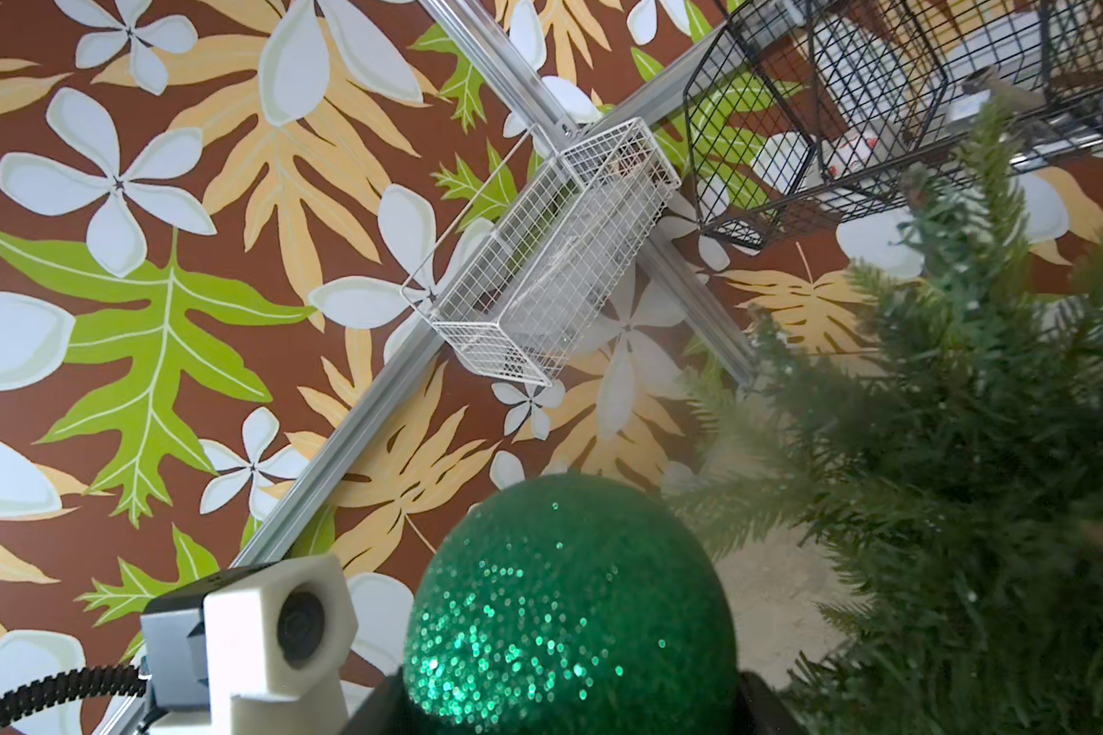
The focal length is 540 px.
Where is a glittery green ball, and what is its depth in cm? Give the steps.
Position in the image: (570, 661)
Endpoints: (415, 710), (733, 626)
Size in the image = sqrt((733 - 415)**2 + (710 - 626)**2) = 329 px
Physical size ~ 5.2 cm
Distance from the camera = focal length * physical size / size in the image = 540 * 5.2 / 329 = 8.5 cm
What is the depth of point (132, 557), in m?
0.481
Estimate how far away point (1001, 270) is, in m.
0.138
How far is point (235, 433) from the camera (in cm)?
51.9
